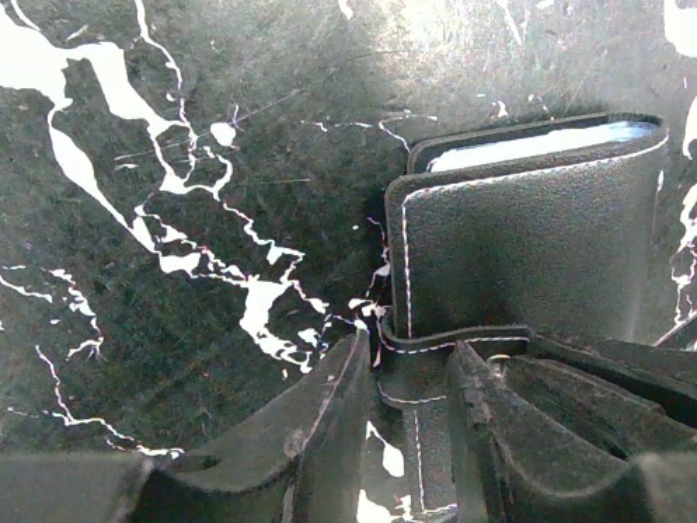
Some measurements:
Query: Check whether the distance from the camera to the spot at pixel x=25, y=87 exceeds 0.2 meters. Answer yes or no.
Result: no
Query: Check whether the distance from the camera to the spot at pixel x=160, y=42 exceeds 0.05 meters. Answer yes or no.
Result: yes
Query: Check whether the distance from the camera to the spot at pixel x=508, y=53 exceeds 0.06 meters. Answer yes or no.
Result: yes
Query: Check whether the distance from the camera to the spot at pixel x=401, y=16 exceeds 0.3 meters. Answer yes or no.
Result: no
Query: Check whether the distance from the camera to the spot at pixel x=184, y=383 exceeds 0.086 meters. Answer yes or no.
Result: yes
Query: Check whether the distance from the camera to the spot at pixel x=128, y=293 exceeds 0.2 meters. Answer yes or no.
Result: no
